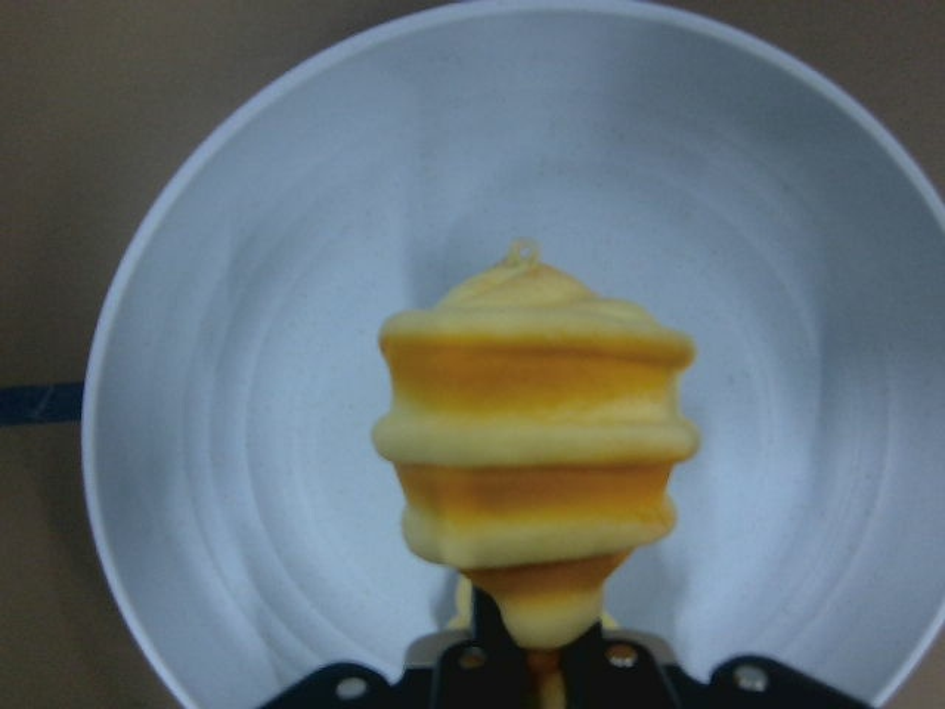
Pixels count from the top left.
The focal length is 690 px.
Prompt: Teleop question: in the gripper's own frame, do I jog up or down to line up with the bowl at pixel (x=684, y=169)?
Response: up

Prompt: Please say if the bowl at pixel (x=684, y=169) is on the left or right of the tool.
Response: right

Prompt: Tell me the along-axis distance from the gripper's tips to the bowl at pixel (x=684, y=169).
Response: 0.8cm

